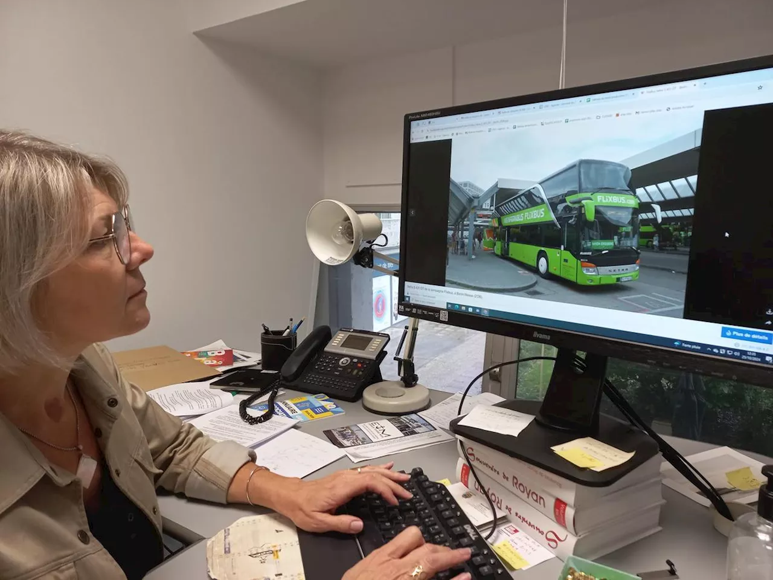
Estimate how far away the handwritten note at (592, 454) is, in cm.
74.0
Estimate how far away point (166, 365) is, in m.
1.544
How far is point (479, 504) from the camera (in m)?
0.829
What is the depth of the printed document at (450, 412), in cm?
124.8
